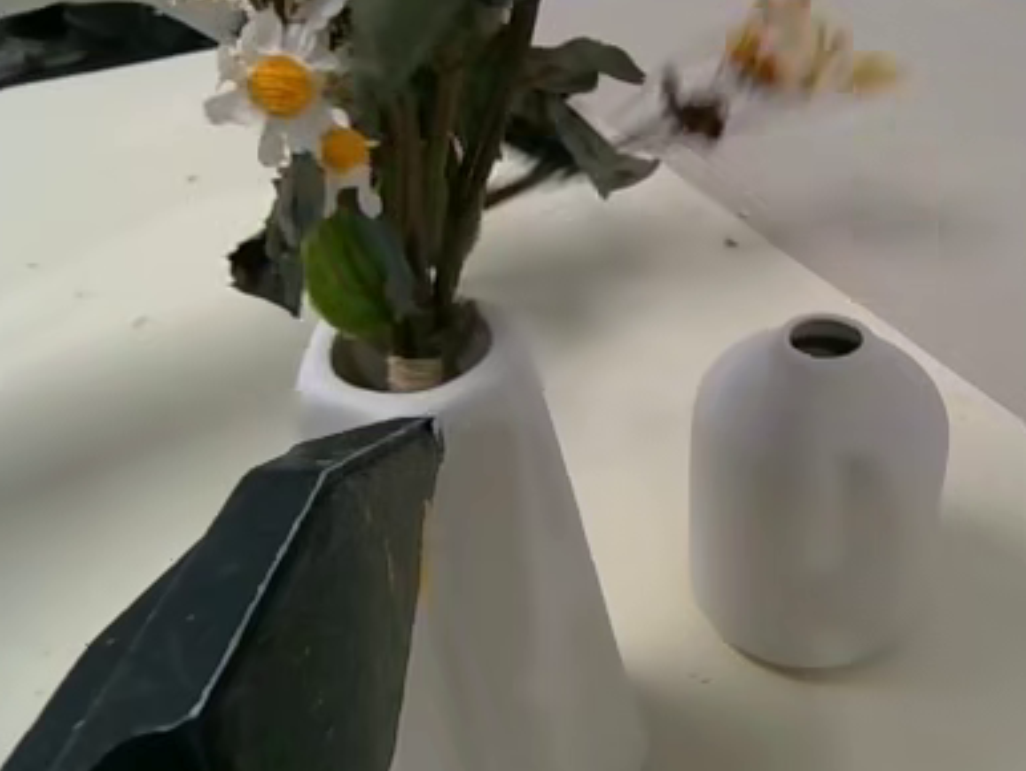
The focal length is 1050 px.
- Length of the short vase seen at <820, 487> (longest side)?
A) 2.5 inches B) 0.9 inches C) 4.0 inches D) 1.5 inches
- C)
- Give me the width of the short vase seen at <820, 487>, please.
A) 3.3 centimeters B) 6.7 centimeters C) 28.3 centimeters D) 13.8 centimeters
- B)
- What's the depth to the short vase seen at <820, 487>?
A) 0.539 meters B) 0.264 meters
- B)
